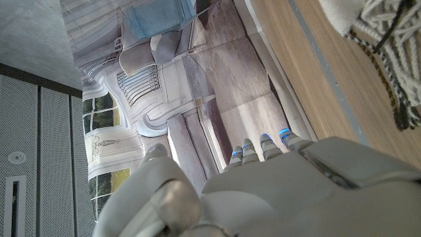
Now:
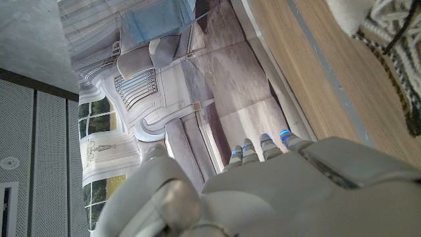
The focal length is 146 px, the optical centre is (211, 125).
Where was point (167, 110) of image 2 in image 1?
[169, 106]
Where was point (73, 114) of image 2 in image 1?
[77, 110]
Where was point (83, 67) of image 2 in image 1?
[86, 63]
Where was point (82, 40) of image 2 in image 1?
[84, 36]
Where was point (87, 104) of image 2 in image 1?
[91, 100]
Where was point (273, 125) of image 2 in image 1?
[273, 120]
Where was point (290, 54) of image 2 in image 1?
[290, 50]
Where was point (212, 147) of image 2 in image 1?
[213, 141]
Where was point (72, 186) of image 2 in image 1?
[77, 180]
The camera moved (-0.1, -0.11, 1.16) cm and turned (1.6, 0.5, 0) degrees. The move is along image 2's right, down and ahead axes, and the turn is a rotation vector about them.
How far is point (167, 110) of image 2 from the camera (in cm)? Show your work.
In image 1: (169, 106)
Lens distortion: small
Corrected for the turn = (169, 106) rotated by (-1.6, -0.5, 0) degrees = (168, 110)
Parallax in x = 168 - 167 = 1 px, too small to triangulate
Depth by eye ~ 49.0 cm
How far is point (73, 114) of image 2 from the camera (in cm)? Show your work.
In image 1: (77, 110)
Lens distortion: small
Corrected for the turn = (77, 110) rotated by (-1.6, -0.5, 0) degrees = (75, 114)
Parallax in x = 75 - 73 = 2 px, too small to triangulate
Depth by eye ~ 122.1 cm
